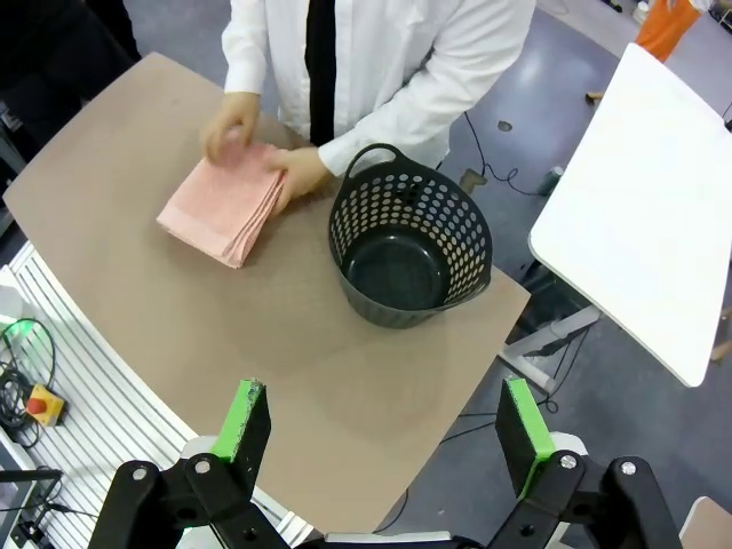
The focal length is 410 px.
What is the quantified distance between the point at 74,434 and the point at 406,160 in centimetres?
92.5

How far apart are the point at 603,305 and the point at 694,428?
1628 millimetres

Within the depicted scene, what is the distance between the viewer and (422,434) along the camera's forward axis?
0.690 meters

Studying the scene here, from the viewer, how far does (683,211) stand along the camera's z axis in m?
0.928

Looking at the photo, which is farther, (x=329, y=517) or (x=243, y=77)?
(x=243, y=77)

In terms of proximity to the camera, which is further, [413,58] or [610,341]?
[610,341]

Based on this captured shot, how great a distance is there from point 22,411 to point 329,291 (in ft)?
2.798

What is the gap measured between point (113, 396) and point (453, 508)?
130.3cm

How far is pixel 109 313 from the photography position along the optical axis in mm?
714

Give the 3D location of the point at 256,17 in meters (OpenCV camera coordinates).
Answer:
(-0.217, -0.518, 0.674)

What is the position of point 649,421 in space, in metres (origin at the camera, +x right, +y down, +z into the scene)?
(1.368, 0.676, 1.609)

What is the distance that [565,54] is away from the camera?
7.833 ft

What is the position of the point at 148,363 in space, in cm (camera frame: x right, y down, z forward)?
(-41.1, 15.1, 69.1)

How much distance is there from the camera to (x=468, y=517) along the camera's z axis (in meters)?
1.447

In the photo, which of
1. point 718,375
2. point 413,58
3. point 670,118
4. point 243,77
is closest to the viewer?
point 413,58

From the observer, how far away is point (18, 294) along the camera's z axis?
0.817 metres

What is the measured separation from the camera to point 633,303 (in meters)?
0.819

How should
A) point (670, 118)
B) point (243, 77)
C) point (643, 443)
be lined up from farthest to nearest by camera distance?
1. point (643, 443)
2. point (670, 118)
3. point (243, 77)

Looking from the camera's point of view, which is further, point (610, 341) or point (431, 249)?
point (610, 341)

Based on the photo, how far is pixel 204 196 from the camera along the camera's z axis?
29.20 inches

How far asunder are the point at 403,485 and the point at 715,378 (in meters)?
2.190

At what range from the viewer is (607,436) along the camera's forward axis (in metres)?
1.576

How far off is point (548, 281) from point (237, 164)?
3.558 feet
